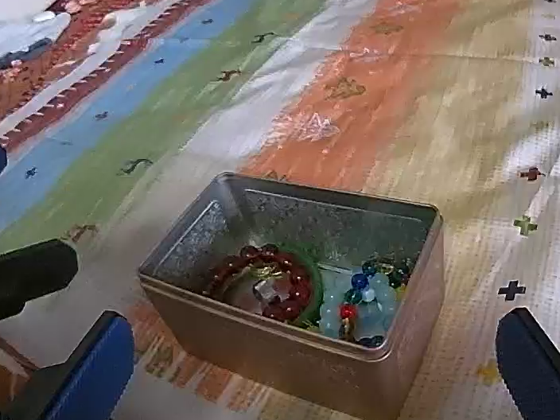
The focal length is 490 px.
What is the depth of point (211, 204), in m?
0.295
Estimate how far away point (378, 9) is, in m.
0.609
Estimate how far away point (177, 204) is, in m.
0.382
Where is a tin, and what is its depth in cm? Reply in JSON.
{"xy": [389, 354], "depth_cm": 19.0}
